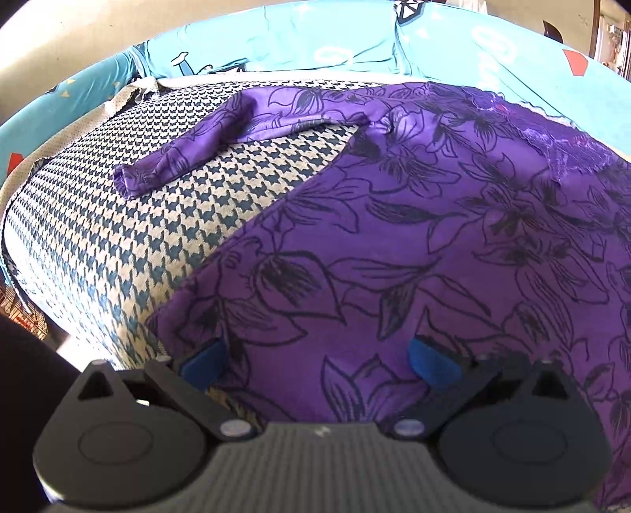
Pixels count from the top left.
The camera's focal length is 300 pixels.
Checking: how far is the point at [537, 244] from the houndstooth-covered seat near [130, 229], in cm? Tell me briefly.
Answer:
The distance separating the point at [537, 244] and the houndstooth-covered seat near [130, 229] is roughly 34.1 cm.
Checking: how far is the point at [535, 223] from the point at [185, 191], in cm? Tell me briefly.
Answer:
The distance separating the point at [535, 223] and the point at [185, 191] is roughly 31.3 cm.
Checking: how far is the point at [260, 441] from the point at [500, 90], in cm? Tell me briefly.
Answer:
The distance separating the point at [260, 441] and the point at [500, 90] is roughly 55.9 cm.
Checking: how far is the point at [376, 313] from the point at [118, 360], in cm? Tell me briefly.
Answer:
The distance separating the point at [376, 313] and the point at [118, 360] is roughly 20.2 cm.
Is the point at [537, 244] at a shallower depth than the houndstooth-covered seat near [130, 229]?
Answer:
yes
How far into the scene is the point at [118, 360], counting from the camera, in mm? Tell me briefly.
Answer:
The distance between the lens and the point at [118, 360] is 188 mm.
